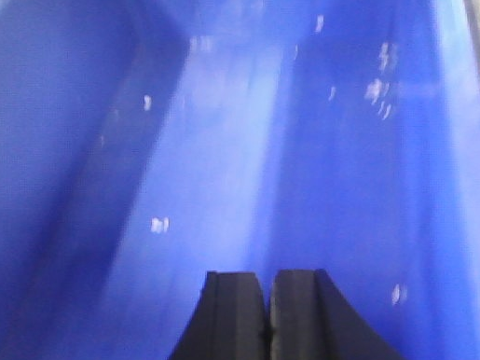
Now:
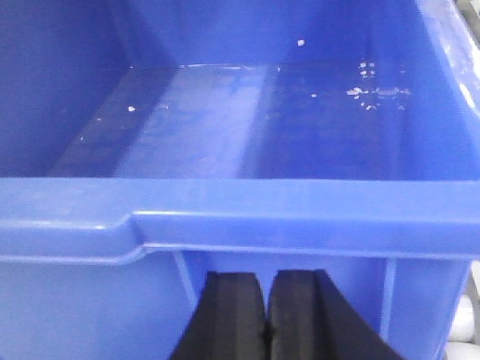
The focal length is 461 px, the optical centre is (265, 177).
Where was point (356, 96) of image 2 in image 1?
[376, 94]
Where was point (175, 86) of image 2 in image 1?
[190, 70]
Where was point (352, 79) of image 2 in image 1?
[373, 68]
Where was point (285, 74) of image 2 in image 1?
[303, 60]
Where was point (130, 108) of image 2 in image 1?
[147, 99]
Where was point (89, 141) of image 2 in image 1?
[109, 141]
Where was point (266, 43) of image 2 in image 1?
[283, 21]
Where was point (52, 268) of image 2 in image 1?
out of view
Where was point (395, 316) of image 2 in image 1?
out of view
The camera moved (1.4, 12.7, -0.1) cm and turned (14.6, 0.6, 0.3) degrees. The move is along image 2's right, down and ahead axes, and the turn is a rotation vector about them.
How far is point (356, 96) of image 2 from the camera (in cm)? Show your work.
Match in image 1: (376, 94)
Lens distortion: small
Corrected for the turn = (376, 94) rotated by (-14.6, -0.6, -0.3) degrees = (369, 212)
Shift in y = 212 − 96 = 116 px
Pixels from centre = 212 − 177 = 35 px
Depth = (focal length × move down − pixels from centre × move ahead) ÷ shift = (461 × 12.7 − 35 × (-0.1)) ÷ 116 = (5854.7 − (-3.5)) ÷ 116 = 5858.2 ÷ 116 = 50.5 cm
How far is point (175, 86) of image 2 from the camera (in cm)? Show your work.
Match in image 1: (190, 70)
Lens distortion: small
Corrected for the turn = (190, 70) rotated by (-14.6, -0.6, -0.3) degrees = (187, 190)
Shift in y = 190 − 86 = 104 px
Pixels from centre = 190 − 177 = 13 px
Depth = (focal length × move down − pixels from centre × move ahead) ÷ shift = (461 × 12.7 − 13 × (-0.1)) ÷ 104 = (5854.7 − (-1.3)) ÷ 104 = 5856 ÷ 104 = 56.3 cm
